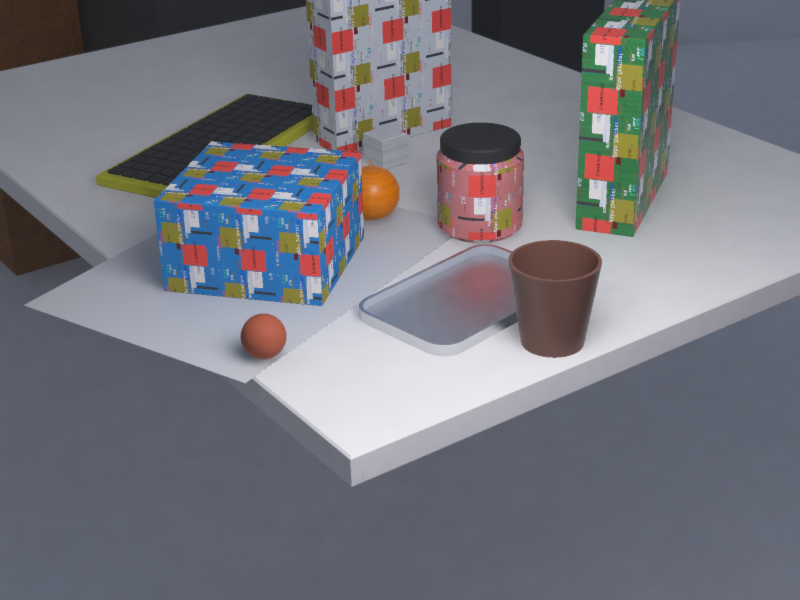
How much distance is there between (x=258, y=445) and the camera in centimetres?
257.6

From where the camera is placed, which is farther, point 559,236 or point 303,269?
point 559,236

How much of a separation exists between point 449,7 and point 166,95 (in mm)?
423

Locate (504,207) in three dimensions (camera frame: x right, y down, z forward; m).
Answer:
(0.105, -0.093, 1.370)

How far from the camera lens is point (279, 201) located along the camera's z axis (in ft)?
4.12

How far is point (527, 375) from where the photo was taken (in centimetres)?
115.9

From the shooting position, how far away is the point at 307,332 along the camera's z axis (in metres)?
1.23

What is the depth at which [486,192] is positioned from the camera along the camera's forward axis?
1.35 metres

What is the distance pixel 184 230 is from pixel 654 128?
0.50 m

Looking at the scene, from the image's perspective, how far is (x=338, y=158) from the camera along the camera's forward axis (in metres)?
1.34

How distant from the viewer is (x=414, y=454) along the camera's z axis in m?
1.10

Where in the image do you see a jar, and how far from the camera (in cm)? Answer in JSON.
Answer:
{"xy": [480, 182], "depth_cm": 135.0}

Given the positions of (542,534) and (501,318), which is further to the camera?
(542,534)

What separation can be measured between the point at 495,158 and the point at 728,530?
120.0cm

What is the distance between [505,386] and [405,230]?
1.054 ft

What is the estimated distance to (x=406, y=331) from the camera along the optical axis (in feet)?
3.96

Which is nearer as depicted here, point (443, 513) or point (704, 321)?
point (704, 321)

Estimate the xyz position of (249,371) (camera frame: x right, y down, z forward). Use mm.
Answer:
(-129, 61, 1175)

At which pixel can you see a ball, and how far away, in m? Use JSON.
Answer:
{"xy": [263, 336], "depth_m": 1.168}
